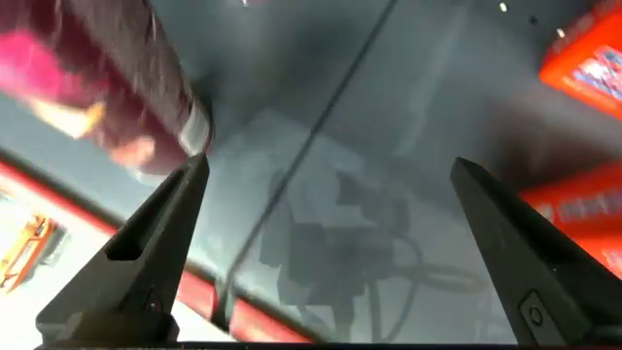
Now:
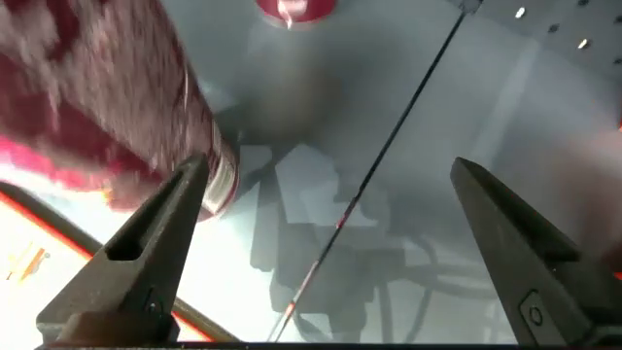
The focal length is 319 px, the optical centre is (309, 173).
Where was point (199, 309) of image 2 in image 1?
hidden
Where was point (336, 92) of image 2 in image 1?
[291, 61]
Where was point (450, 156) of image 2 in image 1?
[391, 108]
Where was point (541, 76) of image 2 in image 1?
[469, 37]
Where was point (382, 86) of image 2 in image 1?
[331, 53]
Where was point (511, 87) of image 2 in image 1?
[445, 48]
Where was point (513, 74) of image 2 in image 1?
[446, 37]
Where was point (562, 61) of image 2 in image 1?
[486, 23]
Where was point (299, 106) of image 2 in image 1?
[259, 74]
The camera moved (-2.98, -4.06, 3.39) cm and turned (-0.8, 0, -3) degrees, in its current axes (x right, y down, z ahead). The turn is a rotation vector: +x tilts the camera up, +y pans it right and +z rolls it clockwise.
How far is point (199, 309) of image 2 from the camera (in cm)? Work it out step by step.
Match in image 1: hidden, so can't triangulate
Depth ≈ 19.2 cm
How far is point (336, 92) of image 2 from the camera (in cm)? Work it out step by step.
Match in image 1: (291, 61)
Lens distortion: small
Corrected for the turn = (291, 61) rotated by (0.8, 0, 3) degrees = (297, 55)
Disparity in x = 297 − 336 = -39 px
Pixels from centre = 297 − 309 = -12 px
Depth = (focal length × move right − pixels from centre × move ahead) ÷ disparity = (319 × (-2.98) − (-12) × 3.39) ÷ (-39) = (-950.62 − (-40.68)) ÷ (-39) = -909.94 ÷ (-39) = 23.3 cm
